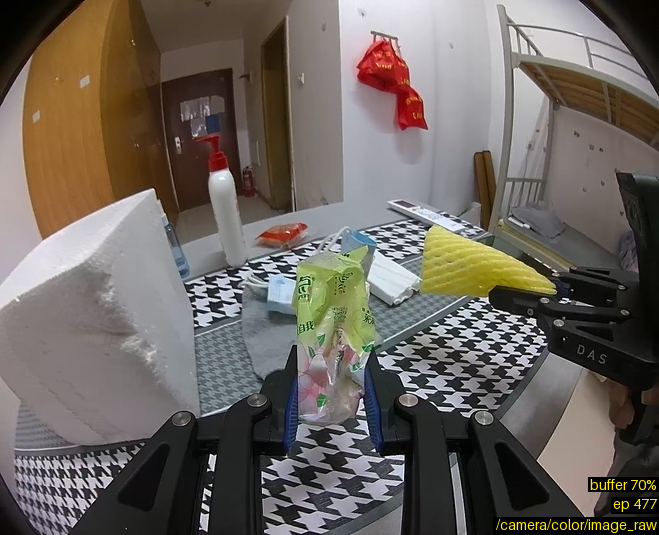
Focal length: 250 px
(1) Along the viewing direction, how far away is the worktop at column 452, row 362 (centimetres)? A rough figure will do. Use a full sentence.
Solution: The camera sees the worktop at column 452, row 362 at a depth of 22 centimeters.
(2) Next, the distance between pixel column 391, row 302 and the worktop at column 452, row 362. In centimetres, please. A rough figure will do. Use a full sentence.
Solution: Pixel column 391, row 302 and the worktop at column 452, row 362 sit about 10 centimeters from each other.
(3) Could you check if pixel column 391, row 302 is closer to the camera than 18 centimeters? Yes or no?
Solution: No
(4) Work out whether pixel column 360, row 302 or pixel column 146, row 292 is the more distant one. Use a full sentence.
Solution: Depth comparison of pixel column 360, row 302 and pixel column 146, row 292: the farther is pixel column 146, row 292.
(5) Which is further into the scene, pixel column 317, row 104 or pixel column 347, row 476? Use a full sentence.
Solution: Comparing pixel column 347, row 476 and pixel column 317, row 104, the more distant object is pixel column 317, row 104.
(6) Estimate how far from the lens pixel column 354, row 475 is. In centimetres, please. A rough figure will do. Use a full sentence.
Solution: In camera coordinates, pixel column 354, row 475 has a depth of 14 centimeters.
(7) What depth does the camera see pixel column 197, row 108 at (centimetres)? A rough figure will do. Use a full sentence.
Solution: Pixel column 197, row 108 appears at a camera distance of 252 centimeters.
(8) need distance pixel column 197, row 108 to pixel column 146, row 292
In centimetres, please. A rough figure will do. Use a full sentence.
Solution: The distance from pixel column 197, row 108 to pixel column 146, row 292 is 386 centimeters.
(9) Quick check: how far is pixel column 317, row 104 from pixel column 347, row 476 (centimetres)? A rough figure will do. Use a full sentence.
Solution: The actual distance between pixel column 317, row 104 and pixel column 347, row 476 is close to 175 centimeters.
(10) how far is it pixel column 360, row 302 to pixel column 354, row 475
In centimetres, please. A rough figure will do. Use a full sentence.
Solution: The straight-line distance between pixel column 360, row 302 and pixel column 354, row 475 is 13 centimeters.
